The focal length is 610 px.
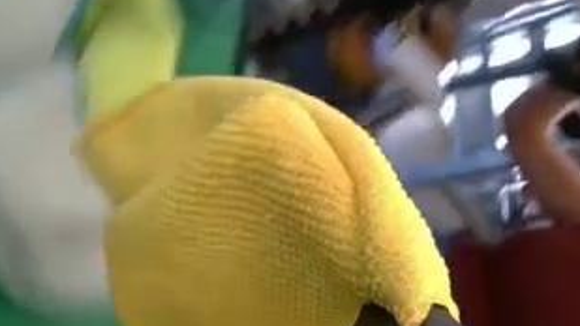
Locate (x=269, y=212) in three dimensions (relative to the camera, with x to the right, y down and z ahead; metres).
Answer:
(-0.004, 0.010, 0.114)

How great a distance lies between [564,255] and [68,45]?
650mm

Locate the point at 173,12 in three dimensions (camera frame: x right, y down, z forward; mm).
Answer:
(-82, -107, 456)

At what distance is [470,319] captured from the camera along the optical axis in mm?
770

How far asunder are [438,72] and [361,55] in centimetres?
18.1

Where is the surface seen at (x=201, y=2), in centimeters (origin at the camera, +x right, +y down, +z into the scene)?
(-8.3, -15.1, 60.6)

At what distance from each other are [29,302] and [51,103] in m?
0.13

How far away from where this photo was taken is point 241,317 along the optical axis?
12.5cm

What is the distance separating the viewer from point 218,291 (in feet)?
0.41

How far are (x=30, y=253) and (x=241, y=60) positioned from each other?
0.34 meters

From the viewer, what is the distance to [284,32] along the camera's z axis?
986 mm

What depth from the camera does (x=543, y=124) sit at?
0.84 m

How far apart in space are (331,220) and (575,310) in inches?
29.34

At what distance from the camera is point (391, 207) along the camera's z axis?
4.21 inches

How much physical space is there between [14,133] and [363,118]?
3.624 ft

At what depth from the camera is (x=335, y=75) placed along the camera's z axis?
4.617 feet

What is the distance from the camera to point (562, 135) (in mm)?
832

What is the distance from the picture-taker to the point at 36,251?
0.37m
